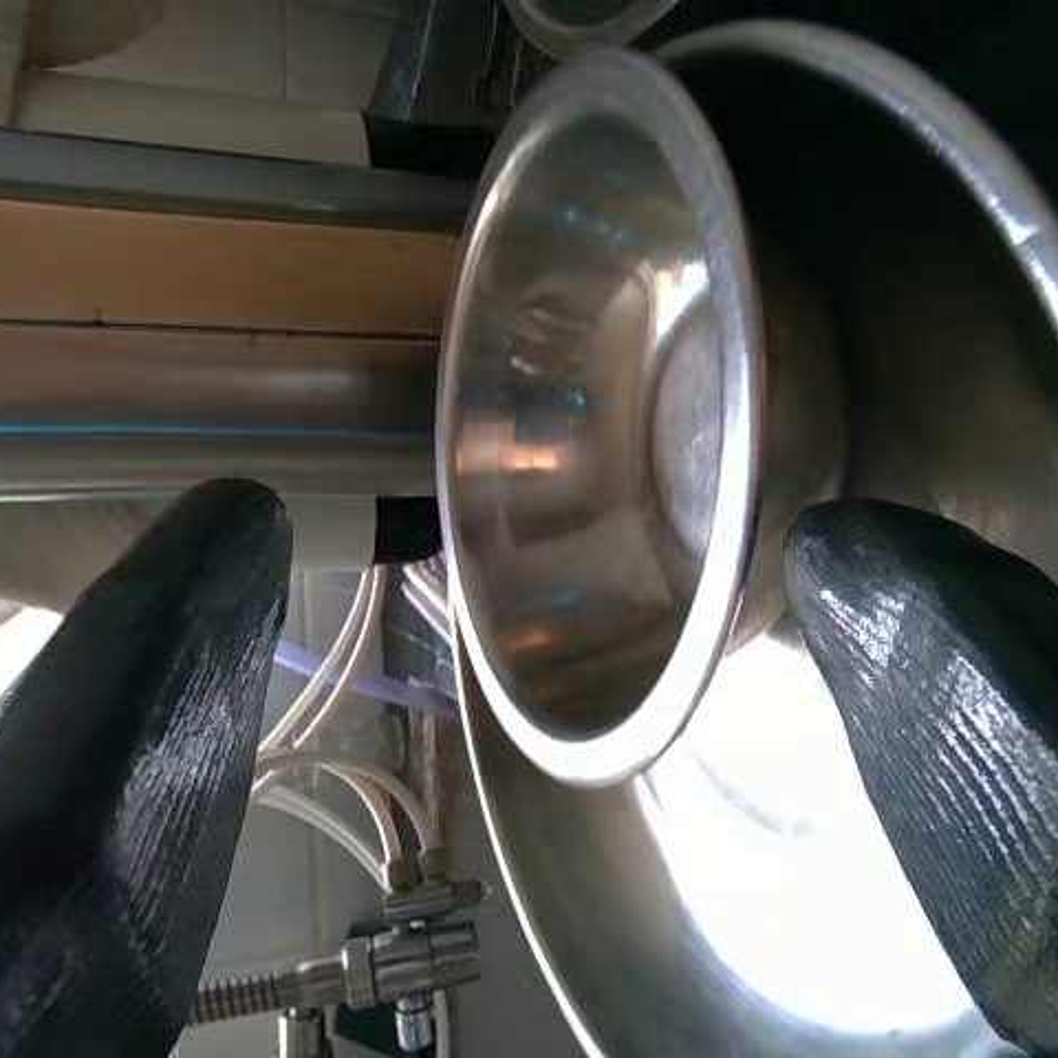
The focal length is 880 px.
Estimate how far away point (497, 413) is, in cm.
17.2
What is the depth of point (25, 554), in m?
0.336
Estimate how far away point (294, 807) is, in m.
0.470
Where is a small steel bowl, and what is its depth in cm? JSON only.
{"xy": [605, 397], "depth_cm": 16.7}
